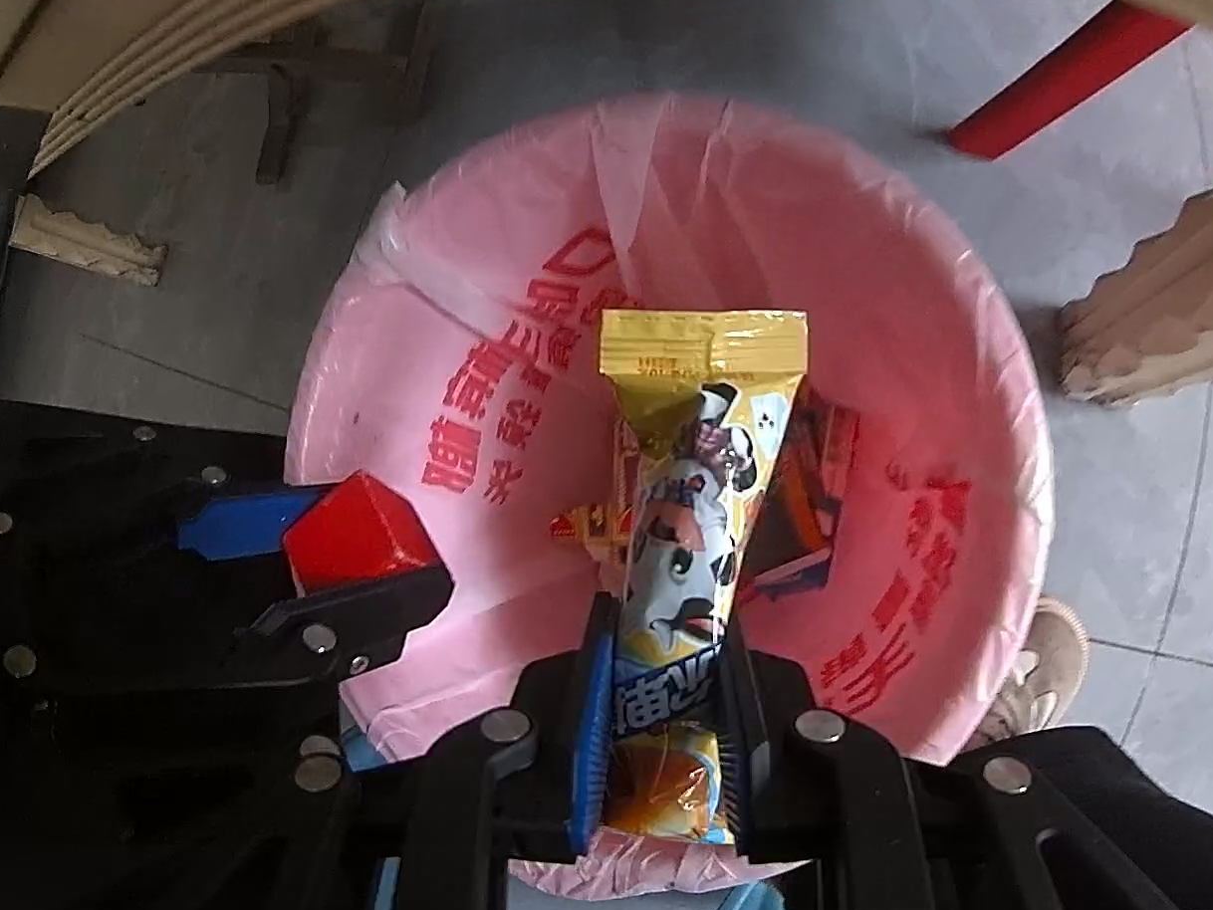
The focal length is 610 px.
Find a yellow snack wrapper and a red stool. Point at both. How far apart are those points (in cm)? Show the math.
Yellow snack wrapper: at (705, 384), depth ≈ 10.9 cm
Red stool: at (987, 123), depth ≈ 35.7 cm
Offset across the image ≈ 33.0 cm
Depth offset = 35.7 − 10.9 = 24.8 cm
Straight-line distance = √(offset across the image² + depth offset²) = √(33.0² + 24.8²) = 41.3 cm
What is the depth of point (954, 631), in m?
0.16
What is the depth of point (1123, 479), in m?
0.36
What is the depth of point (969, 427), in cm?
16.3
